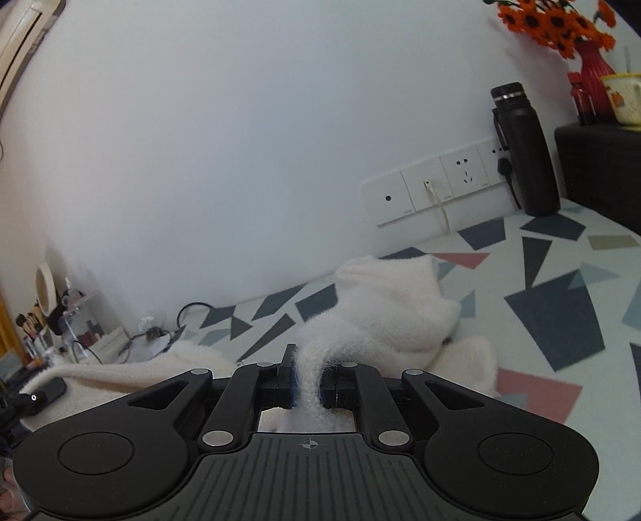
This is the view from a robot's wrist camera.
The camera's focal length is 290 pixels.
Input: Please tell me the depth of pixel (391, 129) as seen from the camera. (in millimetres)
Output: Looks like 526 mm.
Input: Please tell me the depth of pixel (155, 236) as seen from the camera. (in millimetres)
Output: Looks like 756 mm.
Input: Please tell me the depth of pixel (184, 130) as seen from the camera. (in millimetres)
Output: Looks like 623 mm.
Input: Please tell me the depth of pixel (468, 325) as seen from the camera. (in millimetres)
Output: Looks like 303 mm.
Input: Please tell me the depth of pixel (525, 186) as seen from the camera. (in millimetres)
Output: Looks like 428 mm.
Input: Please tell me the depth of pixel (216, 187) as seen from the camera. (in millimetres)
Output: Looks like 661 mm.
